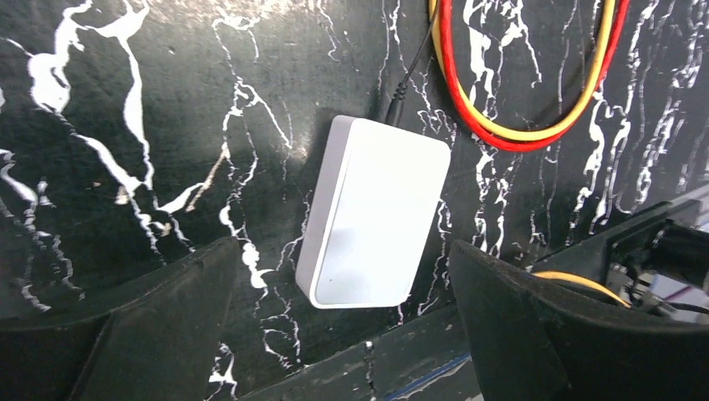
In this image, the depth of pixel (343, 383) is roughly 10.1 inches.
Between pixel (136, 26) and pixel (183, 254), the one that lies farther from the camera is pixel (183, 254).
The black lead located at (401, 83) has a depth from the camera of 7.4 inches.
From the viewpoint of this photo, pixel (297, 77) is 6.9 inches away.
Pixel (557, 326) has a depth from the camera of 2.9 inches.
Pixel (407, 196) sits 7.9 inches from the camera.
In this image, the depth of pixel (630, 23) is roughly 11.5 inches.
